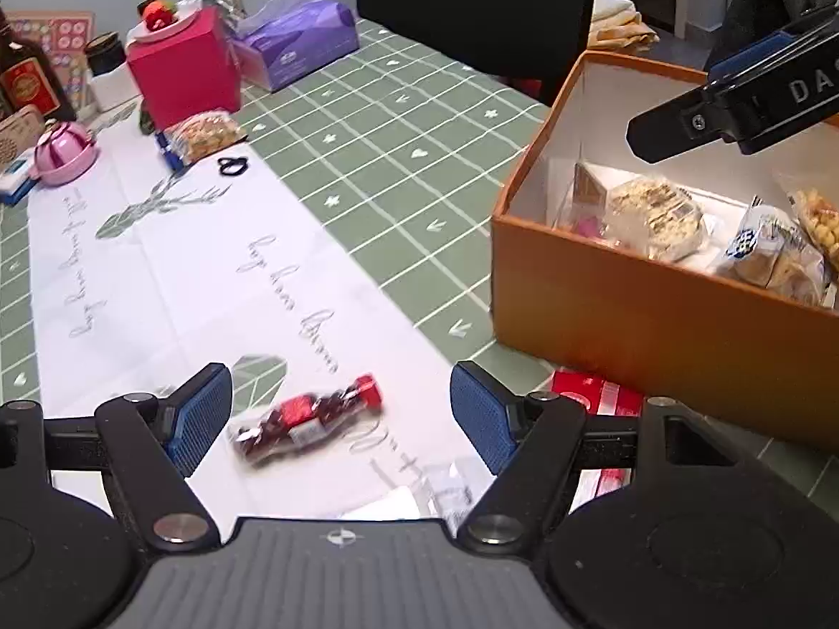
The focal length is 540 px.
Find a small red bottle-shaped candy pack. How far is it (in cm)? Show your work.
Position in the image: (307, 420)
Endpoints: (239, 452), (378, 386)
Apparent size = √((378 - 239)² + (452 - 386)²) = 154 px
Actual size ≈ 9.7 cm
Depth = focal length · actual size / apparent size = 540 · 9.7 / 154 = 34.0 cm
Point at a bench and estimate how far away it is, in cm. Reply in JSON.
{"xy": [410, 140], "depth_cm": 53.9}
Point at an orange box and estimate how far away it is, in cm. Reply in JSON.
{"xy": [661, 319], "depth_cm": 24.4}
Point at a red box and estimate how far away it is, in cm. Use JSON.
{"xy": [184, 69], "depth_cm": 61.9}
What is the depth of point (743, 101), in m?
0.118
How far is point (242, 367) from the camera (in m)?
0.385
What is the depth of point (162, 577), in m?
0.051
